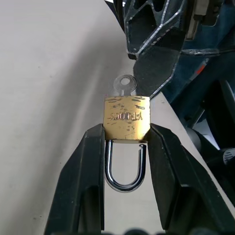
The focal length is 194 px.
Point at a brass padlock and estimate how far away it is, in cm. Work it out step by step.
Position in the image: (126, 120)
Edge pixels: (103, 118), (150, 118)
Span in pixels = 150 − 103 = 47 px
True span ≈ 2.2 cm
Distance from the camera = focal length × true span / span in pixels = 194 × 2.2 / 47 = 9.1 cm
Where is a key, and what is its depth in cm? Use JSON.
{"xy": [124, 86], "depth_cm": 10.6}
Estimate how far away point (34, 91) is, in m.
0.207
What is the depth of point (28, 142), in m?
0.167
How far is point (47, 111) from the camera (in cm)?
19.5
